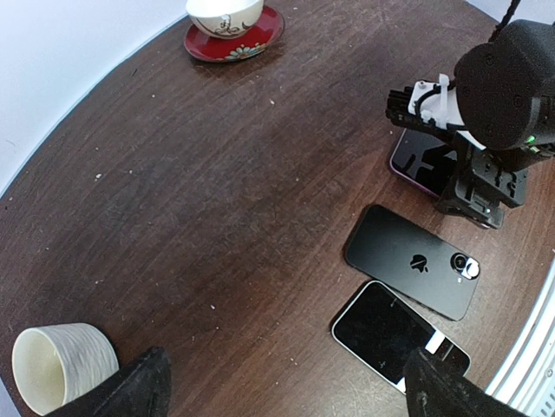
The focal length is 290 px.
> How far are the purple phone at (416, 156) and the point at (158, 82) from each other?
Around 37.3 cm, point to point.
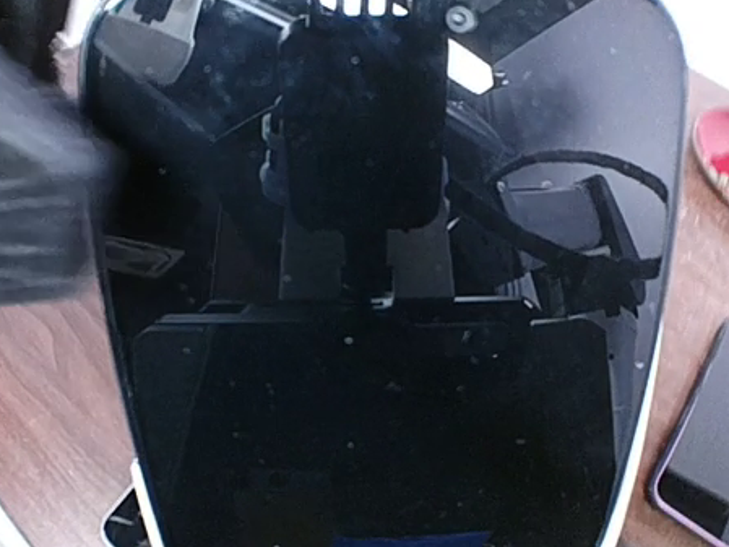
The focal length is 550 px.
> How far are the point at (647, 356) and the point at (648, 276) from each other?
Around 1.1 cm, point to point.
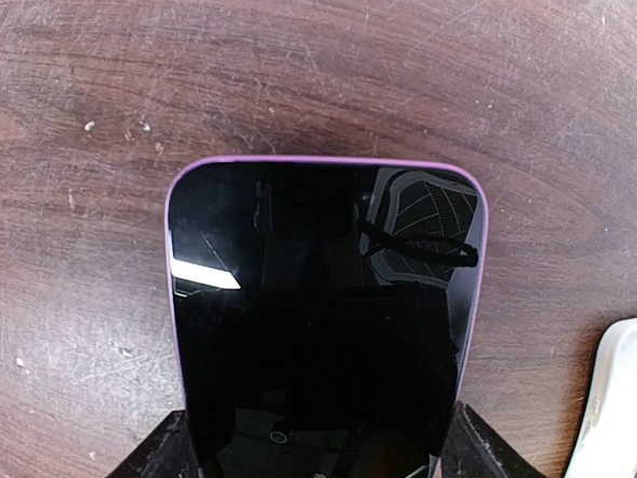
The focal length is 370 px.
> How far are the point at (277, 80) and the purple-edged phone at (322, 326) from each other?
Around 7.5 cm, point to point.
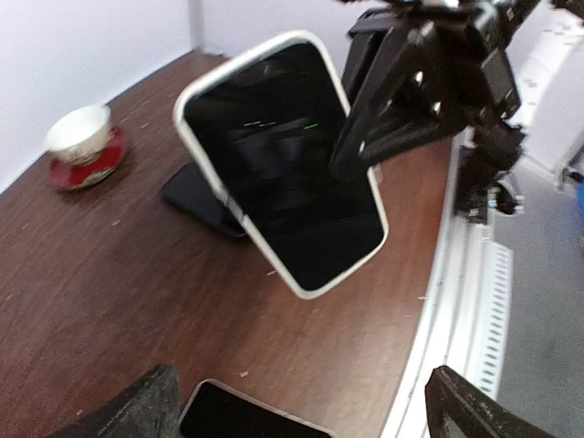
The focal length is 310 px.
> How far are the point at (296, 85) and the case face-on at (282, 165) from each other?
Around 3.9 cm, point to point.
